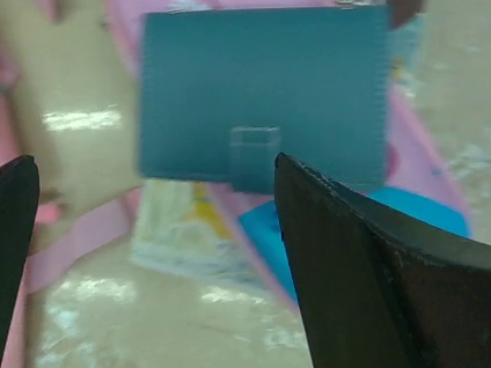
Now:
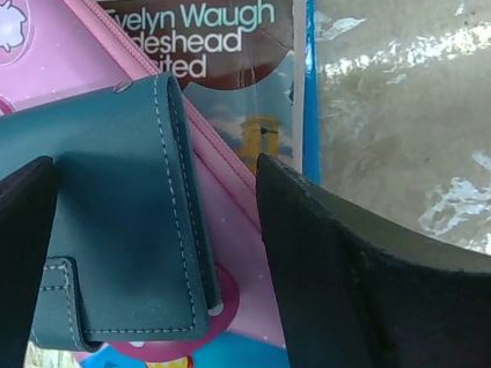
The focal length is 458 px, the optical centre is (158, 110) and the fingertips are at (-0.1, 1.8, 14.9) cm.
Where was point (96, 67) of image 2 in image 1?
out of view
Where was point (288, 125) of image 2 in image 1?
[410, 64]
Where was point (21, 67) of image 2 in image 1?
out of view
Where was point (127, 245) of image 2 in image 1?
[334, 120]
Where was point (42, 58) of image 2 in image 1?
out of view
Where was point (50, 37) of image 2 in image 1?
out of view
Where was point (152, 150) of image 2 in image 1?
[368, 56]
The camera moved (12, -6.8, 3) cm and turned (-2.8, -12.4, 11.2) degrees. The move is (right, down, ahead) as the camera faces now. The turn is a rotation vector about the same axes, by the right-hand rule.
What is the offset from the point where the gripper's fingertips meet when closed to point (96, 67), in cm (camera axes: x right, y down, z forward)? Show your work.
In image 1: out of view, so can't triangulate
Depth by eye ≈ 16.4 cm
Right of the camera = (x - centre x) * depth / focal length = (96 - 158) * 16.4 / 458 = -2.2 cm
Down from the camera = (y - centre y) * depth / focal length = (67 - 110) * 16.4 / 458 = -1.5 cm
From the fingertips = (right, down, depth) - fingertips = (-2.2, -1.5, 16.4) - (-0.1, 1.8, 14.9) = (-2.1, -3.3, 1.5) cm
Would closing now pinch that exact spot? no
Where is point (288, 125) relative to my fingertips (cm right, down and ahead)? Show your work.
In image 1: (410, 64)
Lens distortion: small
Without the rotation = (410, 64) rotated by (2.8, 12.4, -11.2) degrees = (542, -35)
Disparity in x = 542 - 288 = 254 px
Pixels from centre = 542 - 158 = 384 px
Depth = (focal length * move right - pixels from centre * move ahead) / disparity = (458 * 12 - 384 * 3) / 254 = (5496 - 1152) / 254 = 4344 / 254 = 17.1 cm
Right of the camera = (x - centre x) * depth / focal length = (288 - 158) * 17.1 / 458 = 4.9 cm
Down from the camera = (y - centre y) * depth / focal length = (125 - 110) * 17.1 / 458 = 0.6 cm
From the fingertips = (right, down, depth) - fingertips = (4.9, 0.6, 17.1) - (-0.1, 1.8, 14.9) = (5.0, -1.2, 2.2) cm
Would closing now pinch that exact spot? no
